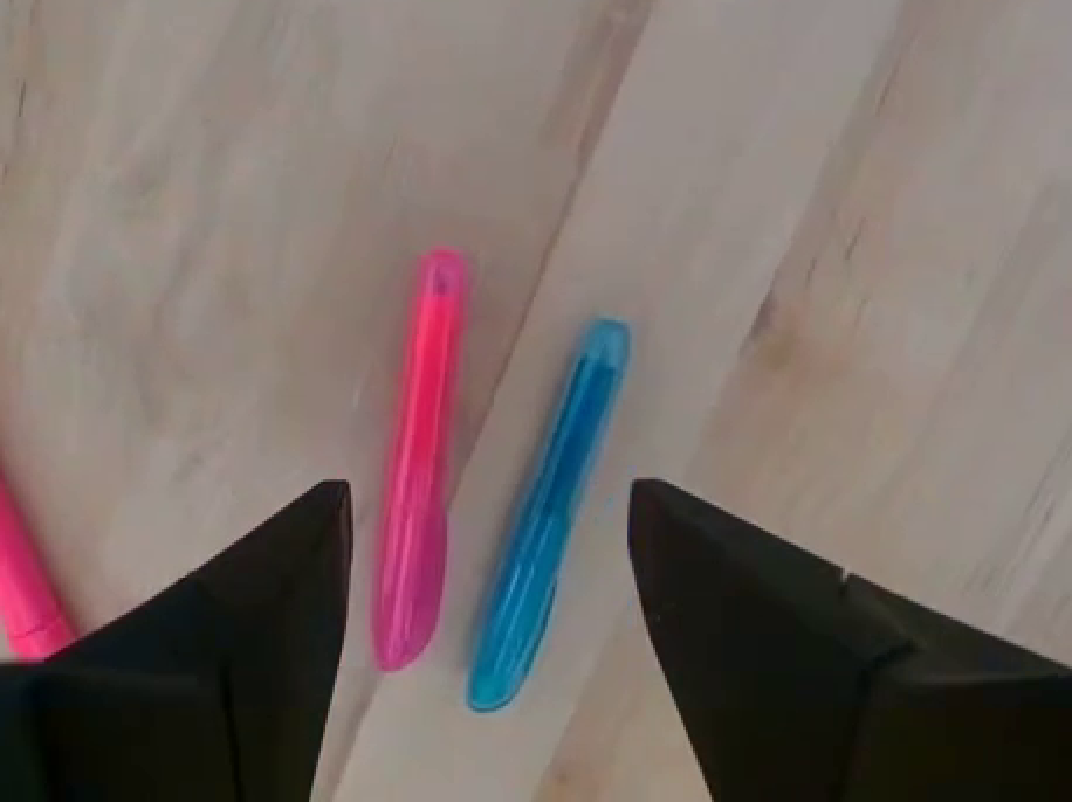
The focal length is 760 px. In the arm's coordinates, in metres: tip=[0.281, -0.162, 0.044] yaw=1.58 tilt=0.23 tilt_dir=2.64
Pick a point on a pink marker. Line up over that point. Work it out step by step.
Pink marker: at (415, 499)
Where the gripper would land: (452, 448)
Error right in the picture ≈ -0.007 m
Error up in the picture ≈ -0.010 m
Picture right, in the arm's axes = (cos(yaw), sin(yaw)) = (cos(1.58), sin(1.58)) = (-0.009, 1.000)
Picture up, in the arm's axes = (-sin(yaw), cos(yaw)) = (-1.000, -0.009)
Move = error right × picture right + error up × picture up = -0.007 × (-0.009, 1.000) + (-0.010) × (-1.000, -0.009) = (0.010, -0.007) m
Target = tip + move = (0.281, -0.162) + (0.010, -0.007) = (0.291, -0.169) m
Length of the move = √(0.010² + (-0.007)²) = 0.012 m
Lined up before moving (within 0.02 m)? 0.012 < 0.02, so yes
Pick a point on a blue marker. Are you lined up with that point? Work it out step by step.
Blue marker: at (546, 524)
Where the gripper would land: (452, 448)
Error right in the picture ≈ 0.020 m
Error up in the picture ≈ -0.017 m
Picture right, in the arm's axes = (cos(yaw), sin(yaw)) = (cos(1.58), sin(1.58)) = (-0.009, 1.000)
Picture up, in the arm's axes = (-sin(yaw), cos(yaw)) = (-1.000, -0.009)
Move = error right × picture right + error up × picture up = 0.020 × (-0.009, 1.000) + (-0.017) × (-1.000, -0.009) = (0.017, 0.020) m
Target = tip + move = (0.281, -0.162) + (0.017, 0.020) = (0.298, -0.142) m
Length of the move = √(0.017² + 0.020²) = 0.026 m
Lined up (within 0.02 m)? 0.026 ≥ 0.02, so no
